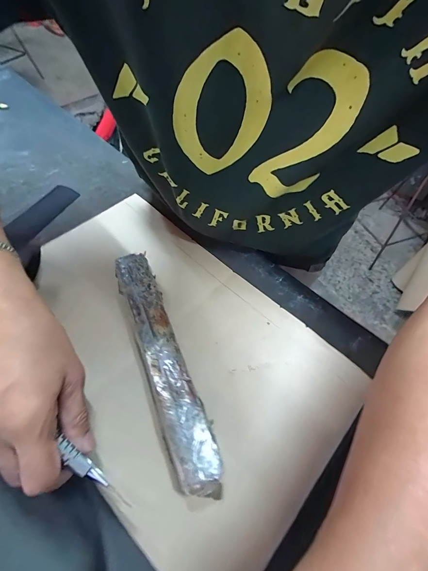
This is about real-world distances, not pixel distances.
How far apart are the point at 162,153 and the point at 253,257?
0.186 metres

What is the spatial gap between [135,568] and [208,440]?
0.366 feet

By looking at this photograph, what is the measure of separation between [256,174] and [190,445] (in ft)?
0.860

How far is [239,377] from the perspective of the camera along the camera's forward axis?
316mm

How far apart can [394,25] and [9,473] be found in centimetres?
37.5

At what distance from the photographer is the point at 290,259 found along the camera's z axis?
1.477 feet

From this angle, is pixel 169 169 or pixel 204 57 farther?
pixel 169 169

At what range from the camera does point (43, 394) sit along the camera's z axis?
0.649 feet

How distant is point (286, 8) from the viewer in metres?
0.156

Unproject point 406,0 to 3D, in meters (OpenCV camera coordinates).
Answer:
(0.103, -0.153, 0.151)

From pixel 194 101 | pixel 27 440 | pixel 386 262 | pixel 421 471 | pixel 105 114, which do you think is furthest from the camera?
pixel 105 114

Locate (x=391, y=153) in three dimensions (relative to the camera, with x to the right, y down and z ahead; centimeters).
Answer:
(14.4, -10.7, 22.8)

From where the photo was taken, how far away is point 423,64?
0.159 metres

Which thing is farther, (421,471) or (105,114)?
(105,114)

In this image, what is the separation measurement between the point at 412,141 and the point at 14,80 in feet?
2.360

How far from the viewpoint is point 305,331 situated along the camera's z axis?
0.334 meters

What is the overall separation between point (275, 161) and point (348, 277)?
144.0 centimetres

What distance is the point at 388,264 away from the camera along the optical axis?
5.201ft

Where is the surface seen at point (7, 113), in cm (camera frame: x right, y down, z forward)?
(-40.7, -33.7, 55.1)

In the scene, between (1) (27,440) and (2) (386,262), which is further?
(2) (386,262)

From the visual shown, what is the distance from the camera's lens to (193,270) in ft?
1.244

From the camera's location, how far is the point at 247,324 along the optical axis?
1.127 feet

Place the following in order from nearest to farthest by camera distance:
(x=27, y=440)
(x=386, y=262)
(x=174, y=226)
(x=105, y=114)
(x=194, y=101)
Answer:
1. (x=27, y=440)
2. (x=194, y=101)
3. (x=174, y=226)
4. (x=386, y=262)
5. (x=105, y=114)
